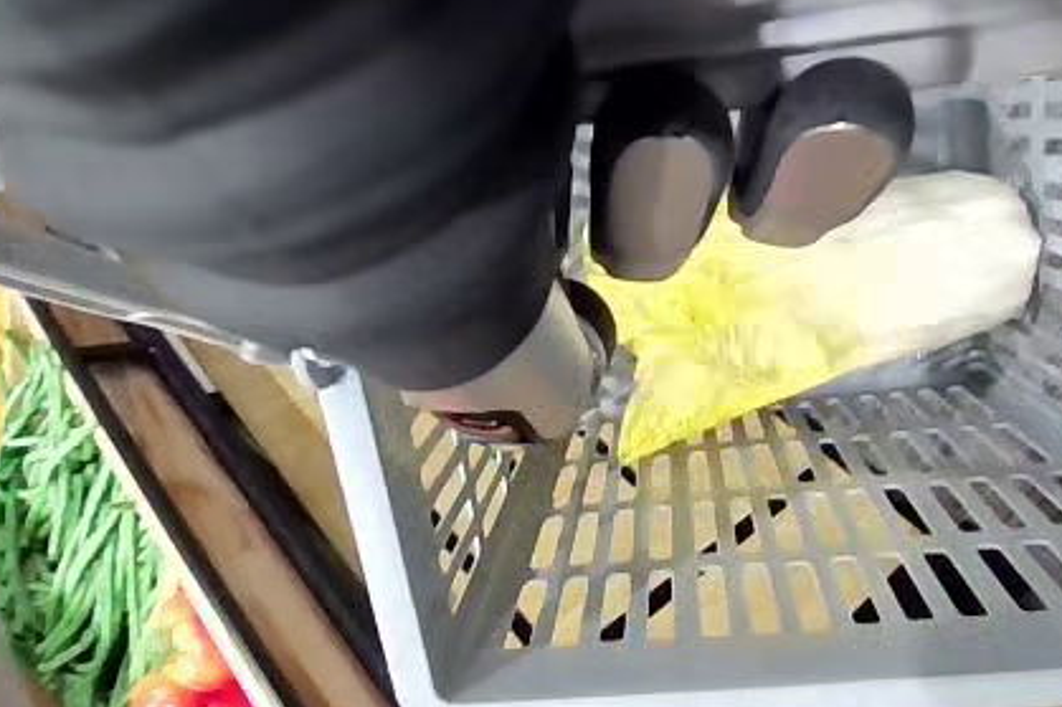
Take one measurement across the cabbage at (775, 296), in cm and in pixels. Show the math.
Real size: about 17.7 cm
Opposite edges: (631, 352), (1019, 203)
Apparent size = sqrt((1019 - 631)^2 + (352 - 203)^2) = 416 px
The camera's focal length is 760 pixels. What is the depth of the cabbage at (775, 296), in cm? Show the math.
Distance from the camera = focal length * real size / apparent size = 760 * 17.7 / 416 = 32.3 cm
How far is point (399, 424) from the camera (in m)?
0.25
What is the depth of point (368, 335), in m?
0.08
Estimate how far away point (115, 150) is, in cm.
5.6
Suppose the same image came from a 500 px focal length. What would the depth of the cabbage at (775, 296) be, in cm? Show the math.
Distance from the camera = focal length * real size / apparent size = 500 * 17.7 / 416 = 21.3 cm
